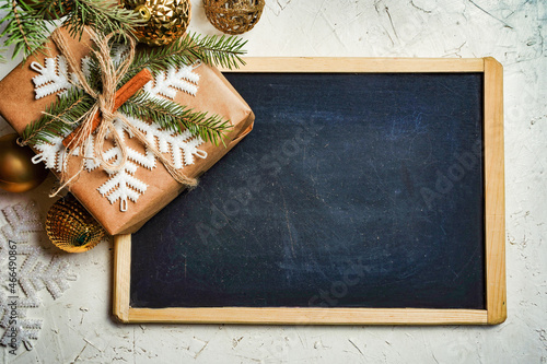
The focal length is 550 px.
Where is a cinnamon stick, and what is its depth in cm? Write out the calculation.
Pixel: (117, 101)
Endpoints: (63, 144), (149, 72)
Apparent span = sqrt((149 - 63)**2 + (144 - 72)**2) = 112 px
Real span ~ 7.8 cm
Distance = focal length * real span / apparent span = 550 * 7.8 / 112 = 38.3 cm
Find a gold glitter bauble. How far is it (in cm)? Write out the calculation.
Pixel: (72, 226)
Endpoints: (50, 208), (94, 245)
Apparent span = sqrt((94 - 50)**2 + (245 - 208)**2) = 57 px
Real span ~ 4.3 cm
Distance = focal length * real span / apparent span = 550 * 4.3 / 57 = 41.5 cm
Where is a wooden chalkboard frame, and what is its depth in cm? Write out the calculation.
Pixel: (365, 313)
Endpoints: (119, 319), (500, 149)
Apparent span = sqrt((500 - 119)**2 + (319 - 149)**2) = 417 px
Real span ~ 33.0 cm
Distance = focal length * real span / apparent span = 550 * 33.0 / 417 = 43.5 cm
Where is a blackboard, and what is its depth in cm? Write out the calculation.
Pixel: (332, 201)
Endpoints: (131, 270), (489, 145)
Apparent span = sqrt((489 - 131)**2 + (270 - 145)**2) = 379 px
Real span ~ 30.2 cm
Distance = focal length * real span / apparent span = 550 * 30.2 / 379 = 43.8 cm
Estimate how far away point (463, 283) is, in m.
0.44
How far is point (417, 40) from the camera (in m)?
0.45
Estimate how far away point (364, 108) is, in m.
0.44
